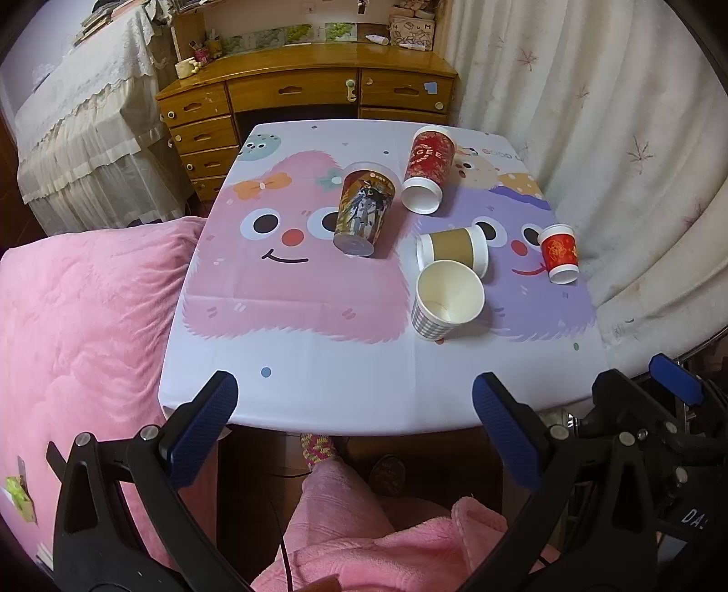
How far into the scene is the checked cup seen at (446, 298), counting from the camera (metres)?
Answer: about 0.33m
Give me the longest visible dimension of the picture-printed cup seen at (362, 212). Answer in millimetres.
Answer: about 125mm
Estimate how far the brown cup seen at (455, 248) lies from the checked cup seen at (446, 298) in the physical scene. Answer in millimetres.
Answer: about 65mm
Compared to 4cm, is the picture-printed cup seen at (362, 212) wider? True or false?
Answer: true
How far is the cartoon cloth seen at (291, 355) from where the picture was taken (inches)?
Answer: about 13in
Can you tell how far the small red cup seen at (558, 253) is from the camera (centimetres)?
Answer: about 35cm
